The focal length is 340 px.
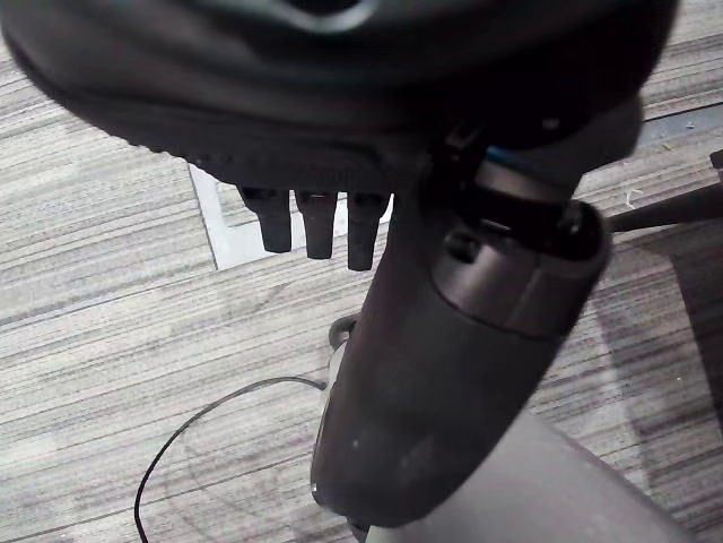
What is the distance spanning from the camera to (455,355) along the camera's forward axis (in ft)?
0.21

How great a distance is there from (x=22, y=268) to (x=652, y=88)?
1125 mm

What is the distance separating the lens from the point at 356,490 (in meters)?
0.10

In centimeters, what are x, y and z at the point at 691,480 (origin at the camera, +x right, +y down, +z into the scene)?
(57.2, 34.3, 58.2)

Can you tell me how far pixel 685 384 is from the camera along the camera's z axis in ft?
1.91

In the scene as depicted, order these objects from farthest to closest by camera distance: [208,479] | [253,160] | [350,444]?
1. [208,479]
2. [350,444]
3. [253,160]

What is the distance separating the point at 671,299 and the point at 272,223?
0.72m

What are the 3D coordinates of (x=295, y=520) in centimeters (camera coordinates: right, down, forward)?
(-11.0, 38.7, 55.4)

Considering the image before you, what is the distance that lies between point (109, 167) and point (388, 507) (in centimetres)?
68.0

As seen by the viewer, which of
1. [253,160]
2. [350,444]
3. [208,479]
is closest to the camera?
[253,160]

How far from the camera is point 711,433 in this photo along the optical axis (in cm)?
57.8

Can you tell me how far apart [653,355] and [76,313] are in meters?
0.97

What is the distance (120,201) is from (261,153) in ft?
2.09

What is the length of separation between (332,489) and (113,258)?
60.9 centimetres

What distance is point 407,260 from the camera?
6.5 cm

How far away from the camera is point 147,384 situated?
55.4 cm

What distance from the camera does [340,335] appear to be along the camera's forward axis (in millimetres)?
563

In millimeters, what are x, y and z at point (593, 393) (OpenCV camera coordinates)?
(395, 189, 584)

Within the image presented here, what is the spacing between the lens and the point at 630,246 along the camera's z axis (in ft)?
1.92

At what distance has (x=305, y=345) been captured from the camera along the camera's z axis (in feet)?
1.86

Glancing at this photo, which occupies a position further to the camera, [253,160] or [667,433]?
[667,433]

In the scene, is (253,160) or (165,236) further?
(165,236)

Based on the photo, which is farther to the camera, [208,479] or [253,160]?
[208,479]
